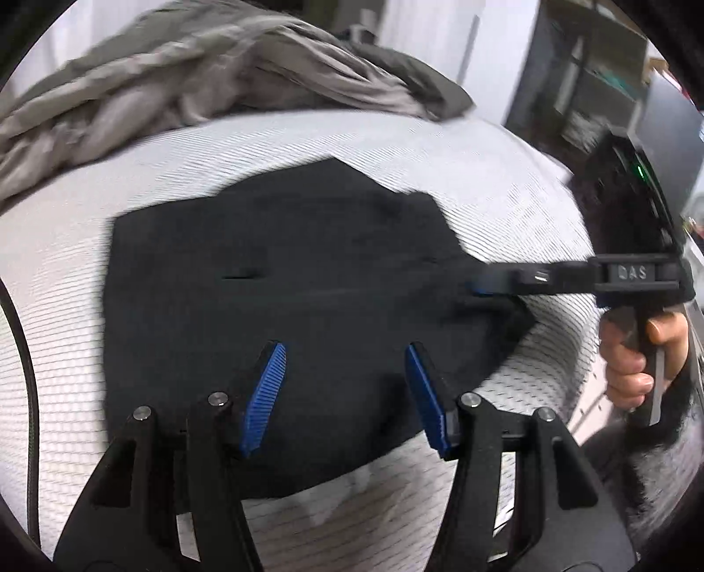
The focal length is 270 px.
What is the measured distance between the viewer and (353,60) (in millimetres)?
513

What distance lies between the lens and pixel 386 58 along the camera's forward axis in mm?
648

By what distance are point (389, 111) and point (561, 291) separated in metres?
0.772

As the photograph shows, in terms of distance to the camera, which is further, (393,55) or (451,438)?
(393,55)

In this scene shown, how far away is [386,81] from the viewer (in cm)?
64.7

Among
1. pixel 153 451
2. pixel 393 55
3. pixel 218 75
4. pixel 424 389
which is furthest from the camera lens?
pixel 393 55

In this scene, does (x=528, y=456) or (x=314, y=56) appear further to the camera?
(x=314, y=56)

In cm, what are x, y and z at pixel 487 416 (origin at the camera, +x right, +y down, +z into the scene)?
(4.1, 3.9, 6.5)

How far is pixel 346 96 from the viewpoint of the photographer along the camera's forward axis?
1.914 ft

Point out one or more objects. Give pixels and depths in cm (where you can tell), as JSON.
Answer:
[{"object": "honeycomb-patterned bed", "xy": [484, 163]}, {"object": "crumpled grey duvet", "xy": [198, 75], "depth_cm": 38.5}]

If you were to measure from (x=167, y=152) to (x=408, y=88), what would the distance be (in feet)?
2.406

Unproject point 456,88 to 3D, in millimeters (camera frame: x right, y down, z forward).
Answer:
(397, -701, 754)

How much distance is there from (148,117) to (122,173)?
17.0cm

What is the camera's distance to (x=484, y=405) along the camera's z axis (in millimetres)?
70

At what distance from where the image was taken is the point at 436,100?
716 millimetres

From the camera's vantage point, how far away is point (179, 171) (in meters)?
0.346

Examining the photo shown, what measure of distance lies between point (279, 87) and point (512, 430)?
2.346ft

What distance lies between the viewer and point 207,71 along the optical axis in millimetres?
386
